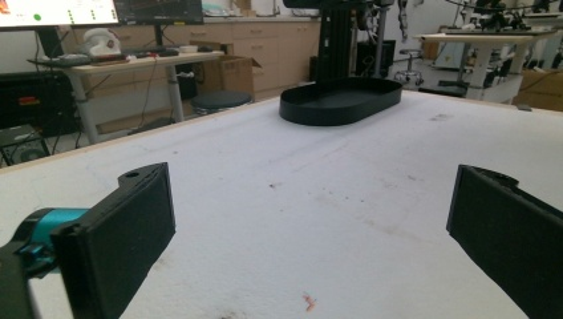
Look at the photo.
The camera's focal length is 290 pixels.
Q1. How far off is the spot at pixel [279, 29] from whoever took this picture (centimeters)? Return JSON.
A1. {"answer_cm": 307.1}

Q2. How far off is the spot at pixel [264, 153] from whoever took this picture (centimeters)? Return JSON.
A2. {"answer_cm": 36.6}

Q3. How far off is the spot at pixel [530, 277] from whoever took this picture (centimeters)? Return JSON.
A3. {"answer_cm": 6.4}

